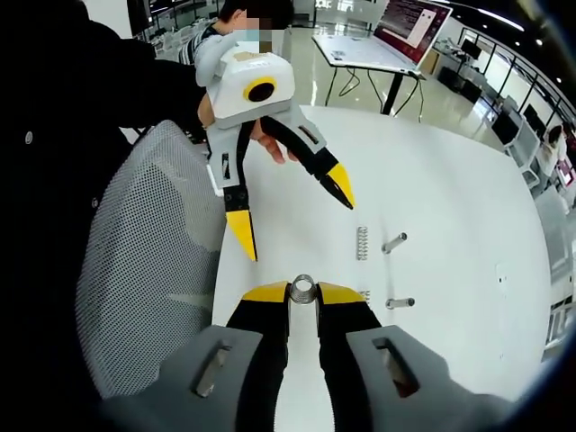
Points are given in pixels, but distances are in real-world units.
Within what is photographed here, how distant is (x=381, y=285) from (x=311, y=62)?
3.209 m

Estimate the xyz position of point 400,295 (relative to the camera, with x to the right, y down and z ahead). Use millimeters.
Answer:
(157, 130, 235)

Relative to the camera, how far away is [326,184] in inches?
7.56

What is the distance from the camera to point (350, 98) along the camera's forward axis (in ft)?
5.099

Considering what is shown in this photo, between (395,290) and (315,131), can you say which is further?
(395,290)

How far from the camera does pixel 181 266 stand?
222 mm

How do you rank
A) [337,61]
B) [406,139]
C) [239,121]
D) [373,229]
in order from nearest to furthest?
[239,121] < [373,229] < [337,61] < [406,139]

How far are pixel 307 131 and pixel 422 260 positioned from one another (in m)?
0.273

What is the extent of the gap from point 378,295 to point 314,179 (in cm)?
22.6

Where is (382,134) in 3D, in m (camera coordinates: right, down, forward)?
(0.223, -0.189, 0.426)

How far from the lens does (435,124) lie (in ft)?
4.987

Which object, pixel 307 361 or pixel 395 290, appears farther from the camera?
pixel 395 290

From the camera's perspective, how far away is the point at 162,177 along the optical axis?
201 mm

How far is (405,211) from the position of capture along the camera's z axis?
0.314m

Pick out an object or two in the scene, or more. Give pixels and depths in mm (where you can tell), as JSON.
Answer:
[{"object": "separate desk", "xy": [361, 52], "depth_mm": 389}, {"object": "mesh-backed office chair", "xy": [145, 261]}, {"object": "large screen", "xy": [416, 20]}]

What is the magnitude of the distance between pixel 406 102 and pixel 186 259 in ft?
8.098

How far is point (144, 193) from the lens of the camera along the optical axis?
0.583 feet

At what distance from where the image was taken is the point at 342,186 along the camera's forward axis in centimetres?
18.7
